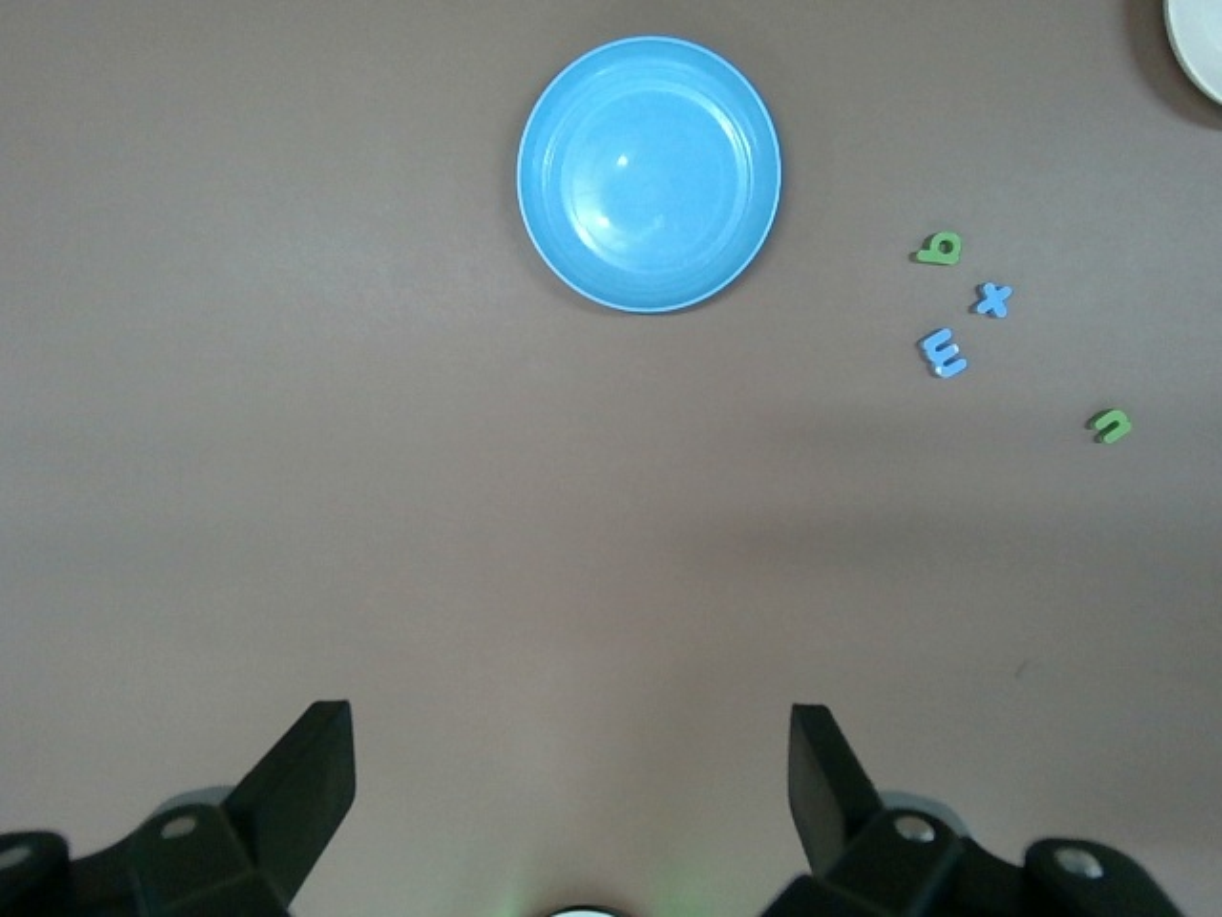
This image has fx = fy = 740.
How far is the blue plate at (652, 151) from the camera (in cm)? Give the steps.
Actual span ≈ 19.8 cm
Edges: (518, 174), (779, 174)
Apparent span = 779 - 518 = 261 px
Depth = focal length × actual span / apparent span = 740 × 19.8 / 261 = 56.1 cm
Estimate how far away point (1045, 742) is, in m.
0.654
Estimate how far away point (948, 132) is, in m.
0.568
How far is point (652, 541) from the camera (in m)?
0.632
